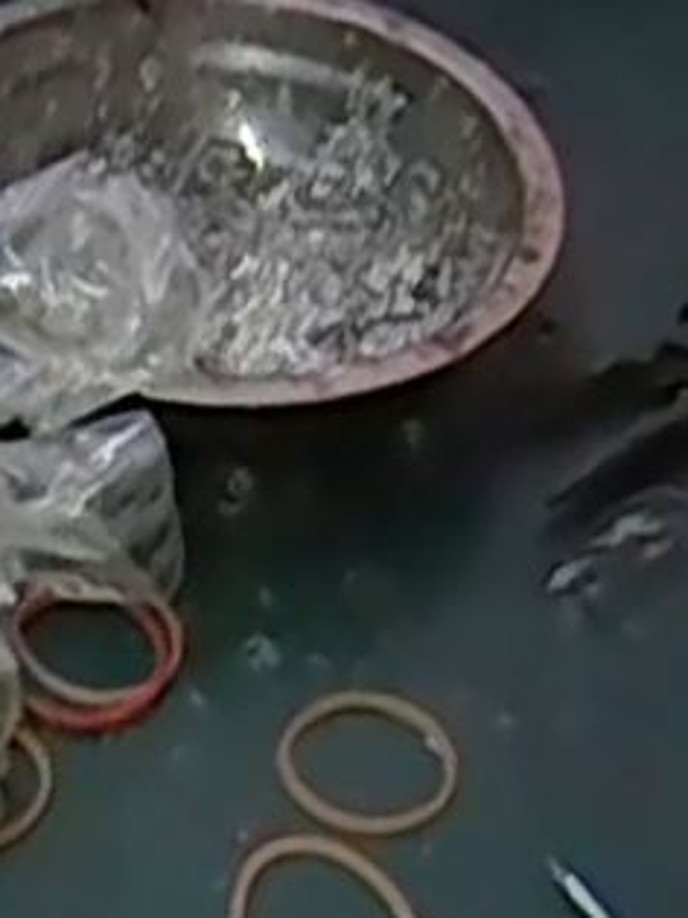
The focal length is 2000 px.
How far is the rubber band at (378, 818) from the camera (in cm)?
33.4
